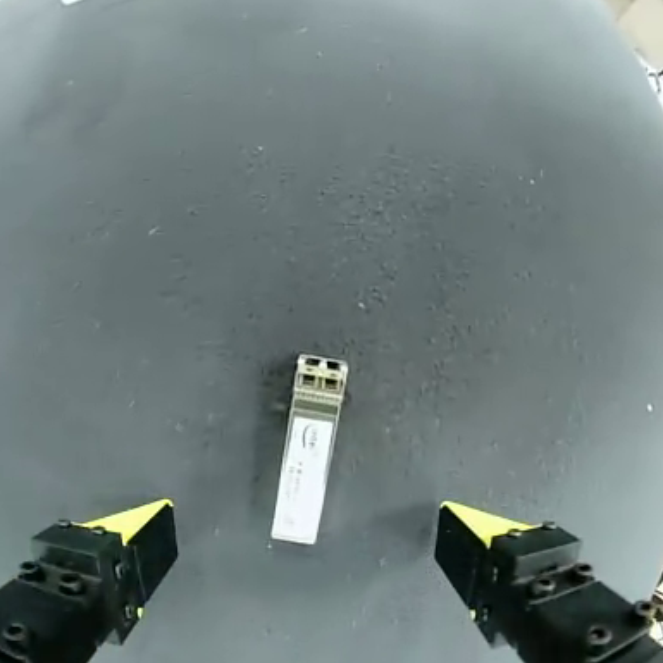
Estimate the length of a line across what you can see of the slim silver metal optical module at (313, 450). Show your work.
Real size ~ 1.2 cm
Opposite edges: (286, 446), (330, 453)
Size in the image = sqrt((330 - 286)**2 + (453 - 446)**2) = 45 px
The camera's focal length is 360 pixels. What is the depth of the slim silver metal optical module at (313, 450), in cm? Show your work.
Depth = focal length * real size / size in the image = 360 * 1.2 / 45 = 9.6 cm
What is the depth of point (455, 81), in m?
0.105
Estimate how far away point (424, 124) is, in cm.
10.5
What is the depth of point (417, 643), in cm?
10.3
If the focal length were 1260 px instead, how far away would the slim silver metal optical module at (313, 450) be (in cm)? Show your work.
Depth = focal length * real size / size in the image = 1260 * 1.2 / 45 = 33.6 cm
